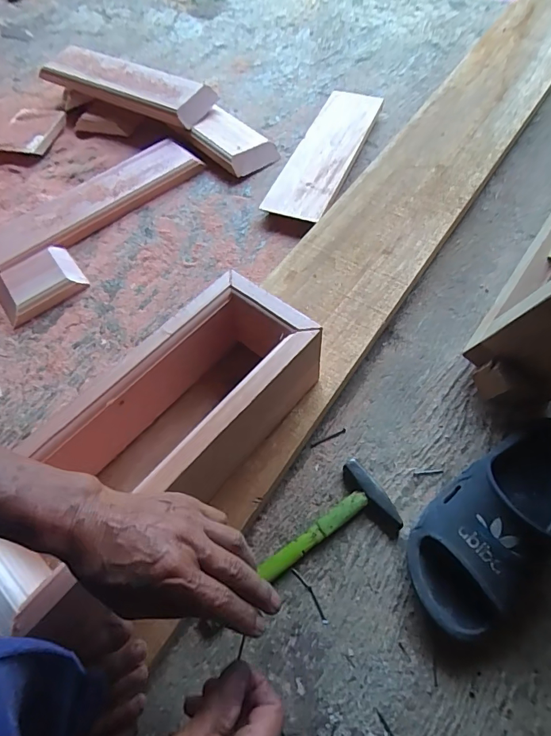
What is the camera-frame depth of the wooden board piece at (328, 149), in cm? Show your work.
Opposite edges: (363, 94), (287, 217)
True size across the view ≈ 27.5 cm
Size in pixels = √((363 − 287)² + (217 − 94)²) = 145 px
Focal length ≈ 430 px
Distance from the camera = focal length × true size ÷ size in pixels = 430 × 27.5 ÷ 145 = 81.6 cm
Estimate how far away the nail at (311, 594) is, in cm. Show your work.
Opposite edges: (294, 567), (328, 623)
True size across the view ≈ 7.2 cm
Size in pixels = √((328 − 294)² + (623 − 567)²) = 66 px
Distance from the camera = focal length × true size ÷ size in pixels = 430 × 7.2 ÷ 66 = 46.9 cm
